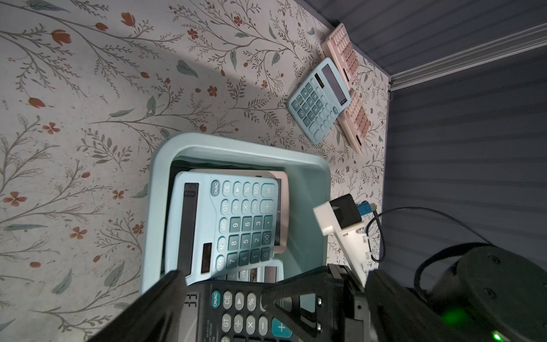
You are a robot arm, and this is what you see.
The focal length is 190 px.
Question: Told to pick the object farther left in the photo, which should the robot choose: the blue calculator at (320, 100) or the black calculator at (225, 315)?
Answer: the black calculator

Question: Which direction, left or right as seen by the camera, moves the black calculator at (225, 315) horizontally farther from the blue calculator at (320, 100)?
Answer: left

